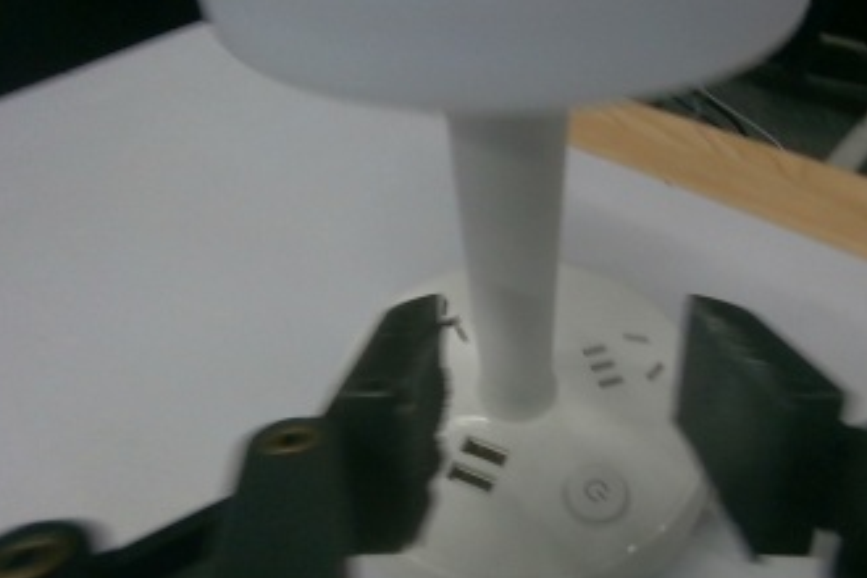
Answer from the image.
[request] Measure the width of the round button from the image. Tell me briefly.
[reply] Best guess: 1.6 centimeters.
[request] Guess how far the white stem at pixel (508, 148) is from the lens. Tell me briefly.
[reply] Maybe 10.4 centimeters.
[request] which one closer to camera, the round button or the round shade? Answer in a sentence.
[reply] I'd say the round shade.
